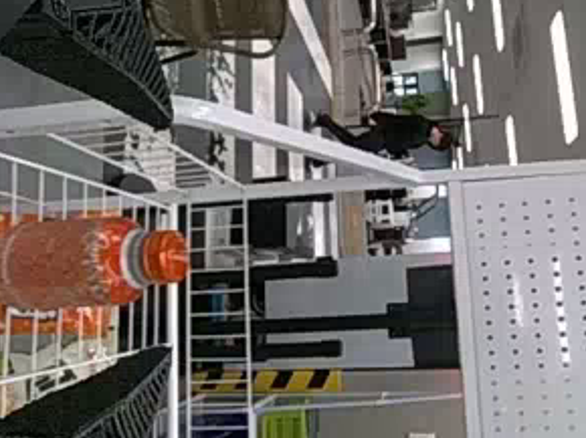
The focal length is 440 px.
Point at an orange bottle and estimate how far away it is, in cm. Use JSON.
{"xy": [85, 263], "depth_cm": 29.2}
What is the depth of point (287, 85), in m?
4.518
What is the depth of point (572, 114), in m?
3.877
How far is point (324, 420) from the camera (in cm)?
210.0
